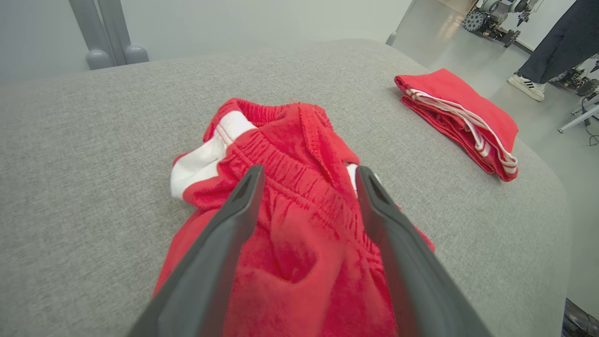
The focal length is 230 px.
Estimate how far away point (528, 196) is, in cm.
27.6
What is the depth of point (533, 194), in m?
0.285
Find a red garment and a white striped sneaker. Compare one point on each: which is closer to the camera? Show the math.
Red garment: pixel (441, 98), depth ≈ 29.9 cm
White striped sneaker: pixel (531, 88), depth ≈ 174.1 cm
Comparison: 29.9 < 174.1
Closer: red garment
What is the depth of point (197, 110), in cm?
20.7
